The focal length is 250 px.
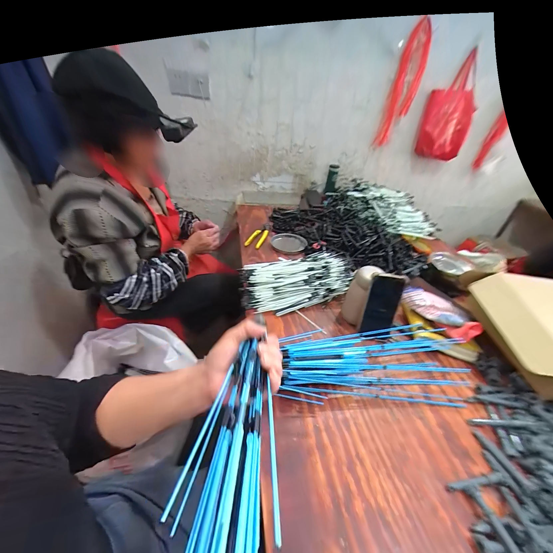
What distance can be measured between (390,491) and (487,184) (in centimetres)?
206.3

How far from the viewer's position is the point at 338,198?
1.412 metres

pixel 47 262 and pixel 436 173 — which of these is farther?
pixel 436 173

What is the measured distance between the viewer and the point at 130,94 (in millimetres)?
466

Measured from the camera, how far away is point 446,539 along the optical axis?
0.322 metres

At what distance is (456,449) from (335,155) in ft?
4.573

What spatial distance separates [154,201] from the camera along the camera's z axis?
740 millimetres

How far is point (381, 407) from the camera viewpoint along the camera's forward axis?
458mm

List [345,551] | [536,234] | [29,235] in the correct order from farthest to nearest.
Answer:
[536,234] → [29,235] → [345,551]

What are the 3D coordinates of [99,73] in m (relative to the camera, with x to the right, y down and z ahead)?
(-0.327, -0.376, 0.454)

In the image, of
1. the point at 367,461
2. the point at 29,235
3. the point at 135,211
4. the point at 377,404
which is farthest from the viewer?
the point at 29,235

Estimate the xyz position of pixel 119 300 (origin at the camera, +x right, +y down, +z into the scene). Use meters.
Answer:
(-0.414, 0.063, 0.646)

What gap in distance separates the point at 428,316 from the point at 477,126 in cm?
139.0

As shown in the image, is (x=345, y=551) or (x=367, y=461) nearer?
(x=345, y=551)

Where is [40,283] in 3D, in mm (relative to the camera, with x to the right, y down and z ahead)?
(-952, 28, 990)

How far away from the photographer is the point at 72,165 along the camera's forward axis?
2.450 feet

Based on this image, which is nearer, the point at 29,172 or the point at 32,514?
the point at 32,514

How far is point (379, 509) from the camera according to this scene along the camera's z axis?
34.3 cm

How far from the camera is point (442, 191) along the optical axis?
1642 millimetres

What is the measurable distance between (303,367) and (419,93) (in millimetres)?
1538

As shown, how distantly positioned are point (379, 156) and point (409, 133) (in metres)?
0.184

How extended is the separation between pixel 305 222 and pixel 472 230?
64.19 inches

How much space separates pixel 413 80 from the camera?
1.229m
